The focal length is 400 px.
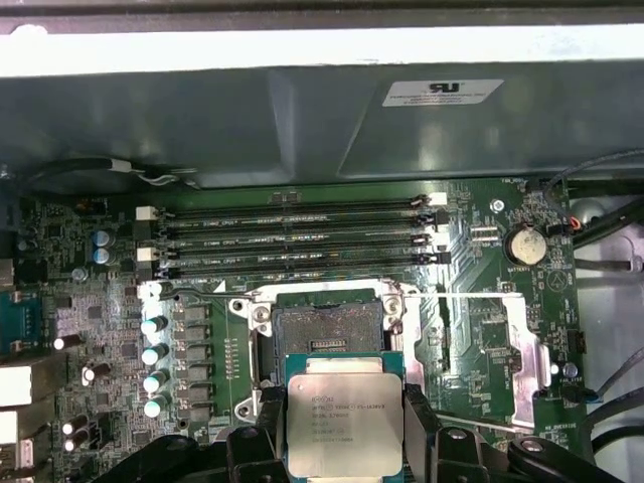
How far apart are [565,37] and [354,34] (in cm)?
3.8

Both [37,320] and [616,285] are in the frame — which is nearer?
[37,320]

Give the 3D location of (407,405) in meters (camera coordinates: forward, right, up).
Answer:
(0.141, 0.031, -0.056)

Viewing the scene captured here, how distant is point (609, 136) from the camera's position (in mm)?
163

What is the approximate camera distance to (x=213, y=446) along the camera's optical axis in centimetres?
11.0

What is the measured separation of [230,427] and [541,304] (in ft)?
0.602

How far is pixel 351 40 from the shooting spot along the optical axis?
0.068m

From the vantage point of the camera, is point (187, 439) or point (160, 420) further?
point (160, 420)

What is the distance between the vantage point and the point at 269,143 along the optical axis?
5.93 inches

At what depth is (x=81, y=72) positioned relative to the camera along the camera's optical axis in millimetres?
67

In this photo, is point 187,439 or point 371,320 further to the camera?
point 371,320

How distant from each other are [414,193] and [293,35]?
0.162m

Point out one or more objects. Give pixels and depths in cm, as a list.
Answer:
- coin battery [524,245]: 21.8 cm
- case wall [301,122]: 12.9 cm
- open socket [328,324]: 21.2 cm
- cpu [346,412]: 14.6 cm

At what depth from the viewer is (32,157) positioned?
14.9 cm

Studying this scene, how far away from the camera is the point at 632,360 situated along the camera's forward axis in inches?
6.96

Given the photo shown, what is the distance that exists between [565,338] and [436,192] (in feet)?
0.362

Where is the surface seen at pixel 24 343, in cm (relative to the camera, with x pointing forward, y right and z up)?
(19.9, -14.9, -4.9)

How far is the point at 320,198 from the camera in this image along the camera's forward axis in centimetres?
21.7
